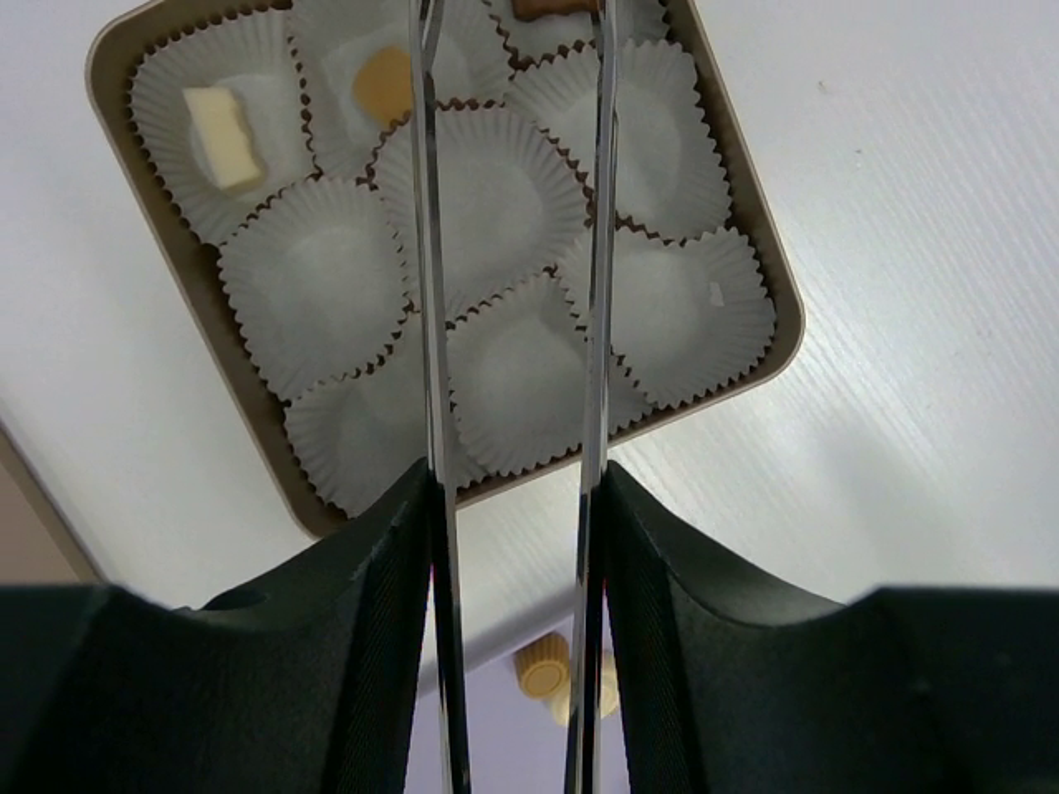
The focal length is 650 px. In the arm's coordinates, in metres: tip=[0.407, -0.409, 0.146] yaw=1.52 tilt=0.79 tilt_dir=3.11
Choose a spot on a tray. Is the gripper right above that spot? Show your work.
Tray: pixel (123, 42)
Spot straight below the gripper: (526, 422)
Gap right in the image ≈ -0.129 m
Gap up in the image ≈ 0.129 m
Image right, in the arm's axes = (cos(yaw), sin(yaw)) = (cos(1.52), sin(1.52)) = (0.051, 0.999)
Image up, in the arm's axes = (-sin(yaw), cos(yaw)) = (-0.999, 0.051)
Move = gap right · image right + gap up · image up = -0.129 · (0.051, 0.999) + 0.129 · (-0.999, 0.051) = (-0.135, -0.122) m
New position = tip + move = (0.407, -0.409) + (-0.135, -0.122) = (0.272, -0.531) m
Length of the move = √((-0.135)² + (-0.122)²) = 0.182 m
Lined up (within 0.02 m)? 0.182 ≥ 0.02, so no
